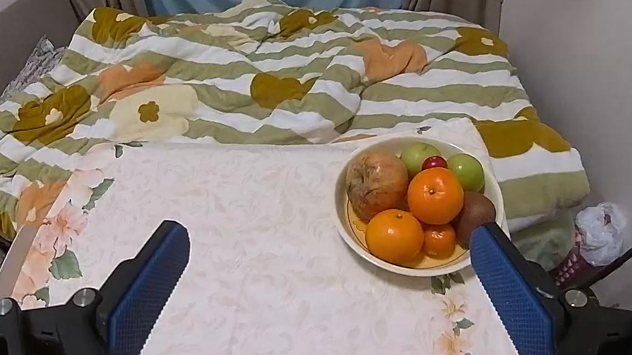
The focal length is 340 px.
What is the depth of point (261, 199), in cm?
41.1
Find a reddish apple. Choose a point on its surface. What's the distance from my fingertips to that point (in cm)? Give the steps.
Where the fingertips would meet: at (330, 224), depth: about 12.9 cm
Reddish apple: at (376, 182), depth: about 33.7 cm
Forward = object depth - fingertip depth = 33.7 - 12.9 = 20.8 cm
Right of the fingertips: about 4.8 cm
Down from the fingertips: about 1.6 cm
Total distance = sqrt(forward^2 + right^2 + down^2) = sqrt(20.8^2 + 4.8^2 + 1.6^2) = 21.4 cm
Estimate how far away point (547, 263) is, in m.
0.614
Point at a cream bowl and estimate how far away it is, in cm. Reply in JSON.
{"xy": [347, 232], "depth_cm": 34.0}
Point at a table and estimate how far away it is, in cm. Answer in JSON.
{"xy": [272, 332], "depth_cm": 28.3}
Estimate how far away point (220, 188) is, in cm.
42.8
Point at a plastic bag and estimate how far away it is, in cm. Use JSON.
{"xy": [598, 231], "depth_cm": 57.4}
